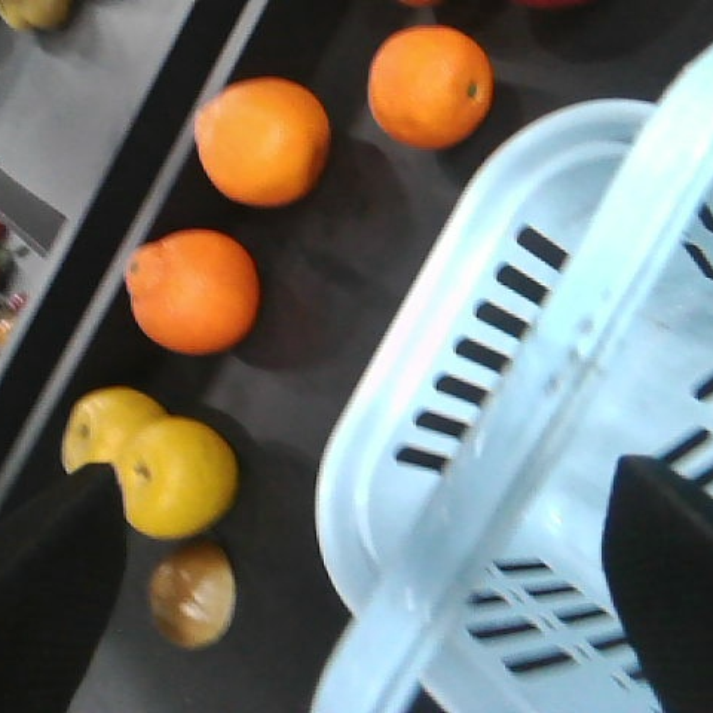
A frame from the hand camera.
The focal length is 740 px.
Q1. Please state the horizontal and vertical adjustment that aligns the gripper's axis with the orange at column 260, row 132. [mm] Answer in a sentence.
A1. To face the orange at column 260, row 132 head-on, the hand should translate 65 millimetres left and 10 millimetres up.

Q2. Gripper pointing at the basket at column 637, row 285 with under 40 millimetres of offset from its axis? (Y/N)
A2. N

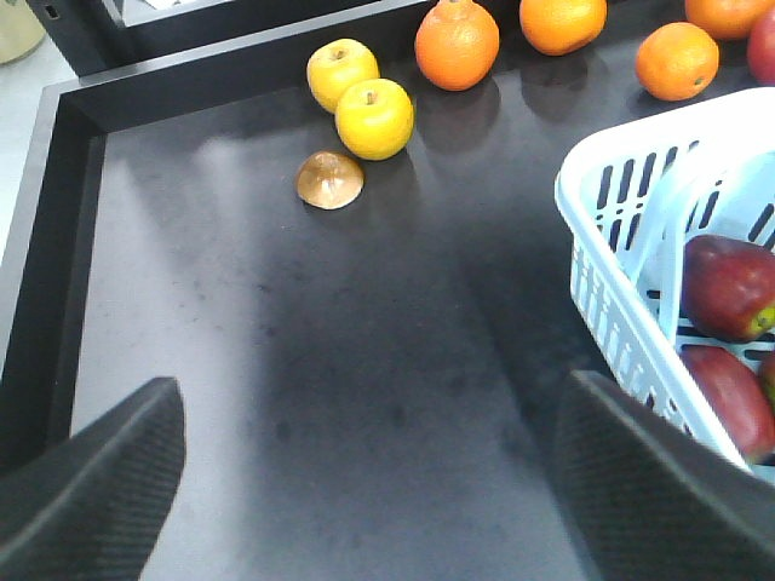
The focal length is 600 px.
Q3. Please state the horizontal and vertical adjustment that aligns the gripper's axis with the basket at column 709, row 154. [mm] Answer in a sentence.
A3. To face the basket at column 709, row 154 head-on, the hand should translate 161 millimetres right and 15 millimetres up.

